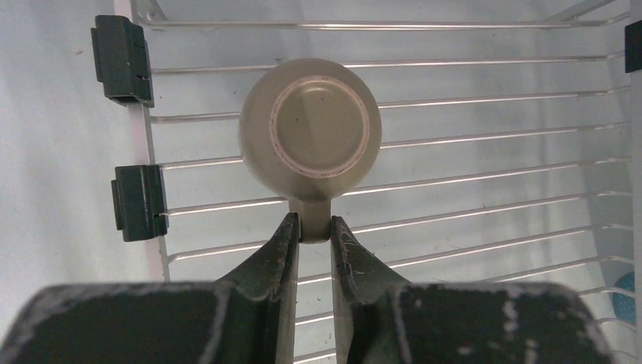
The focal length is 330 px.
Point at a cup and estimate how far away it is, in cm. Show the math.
Position in the image: (310, 119)
Opposite edges: (273, 191), (346, 68)
Apparent size = sqrt((346 - 273)**2 + (191 - 68)**2) = 143 px
Real size ~ 5.5 cm
Depth = focal length * real size / apparent size = 330 * 5.5 / 143 = 12.7 cm
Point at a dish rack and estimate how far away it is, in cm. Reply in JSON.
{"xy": [491, 199], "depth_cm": 26.2}
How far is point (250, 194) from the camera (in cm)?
21.9
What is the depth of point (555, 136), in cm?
27.3
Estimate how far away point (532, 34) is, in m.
0.262
